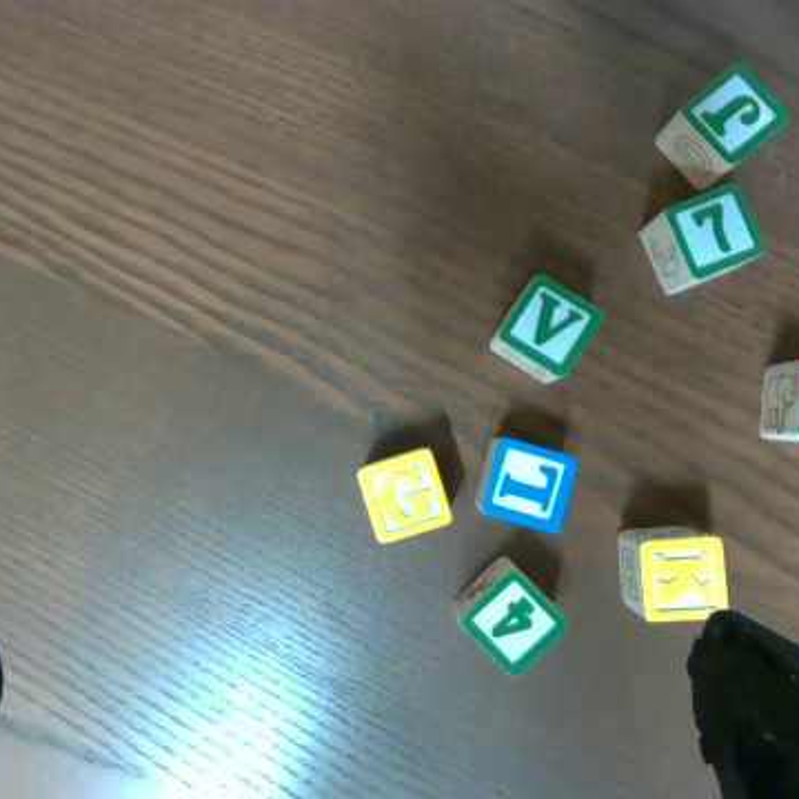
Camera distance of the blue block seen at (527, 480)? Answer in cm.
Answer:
It's roughly 27.1 centimeters from the lens.
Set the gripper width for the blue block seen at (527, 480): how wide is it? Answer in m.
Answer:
The blue block seen at (527, 480): about 0.032 meters.
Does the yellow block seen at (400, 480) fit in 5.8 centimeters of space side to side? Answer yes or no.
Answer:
yes
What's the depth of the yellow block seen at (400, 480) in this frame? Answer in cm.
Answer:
It's 27.6 centimeters away.
